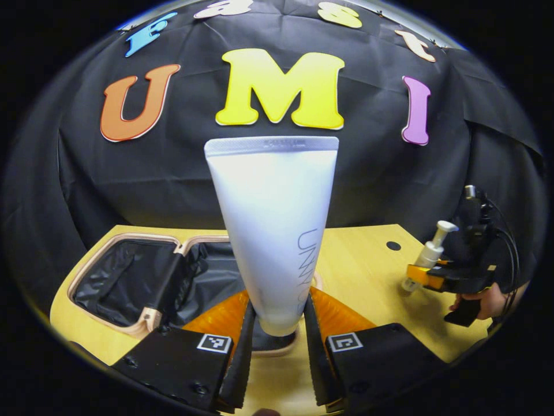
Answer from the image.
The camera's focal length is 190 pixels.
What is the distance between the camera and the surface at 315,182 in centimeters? Maybe 5.9 cm.
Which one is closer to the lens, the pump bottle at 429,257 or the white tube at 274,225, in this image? The white tube.
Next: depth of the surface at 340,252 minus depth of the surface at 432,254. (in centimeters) by 24.7 cm
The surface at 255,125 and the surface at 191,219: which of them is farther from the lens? The surface at 191,219, I'd say.
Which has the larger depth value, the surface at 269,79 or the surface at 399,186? The surface at 399,186 is the more distant one.
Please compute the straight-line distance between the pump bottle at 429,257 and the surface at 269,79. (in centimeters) That's roughly 58.5 cm.
